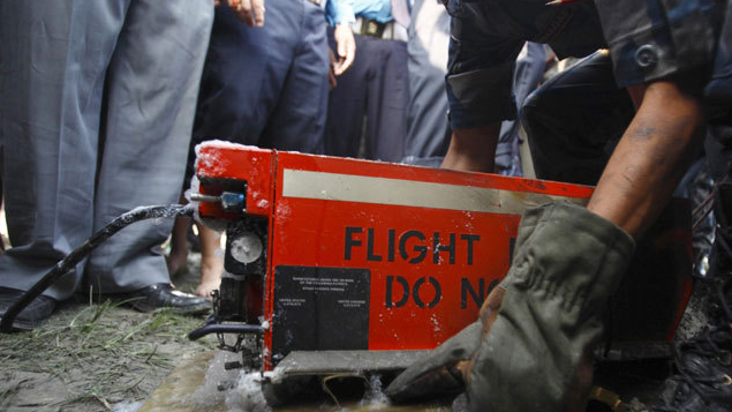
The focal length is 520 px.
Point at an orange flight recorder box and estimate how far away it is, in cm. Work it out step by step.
Pixel: (395, 253)
Edge pixels: (202, 218), (689, 277)
Span in pixels = √((689 - 202)² + (277 - 218)²) = 491 px
Physical span ≈ 43.7 cm
Depth = focal length × physical span / span in pixels = 520 × 43.7 / 491 = 46.3 cm
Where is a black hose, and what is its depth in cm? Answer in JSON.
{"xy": [88, 248], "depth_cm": 51.9}
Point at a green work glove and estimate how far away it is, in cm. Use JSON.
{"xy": [528, 338], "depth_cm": 38.4}
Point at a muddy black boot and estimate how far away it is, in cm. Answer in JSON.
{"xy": [724, 381], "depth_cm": 40.6}
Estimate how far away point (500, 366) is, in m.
0.375
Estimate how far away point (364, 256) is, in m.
0.459
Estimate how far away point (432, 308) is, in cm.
48.8
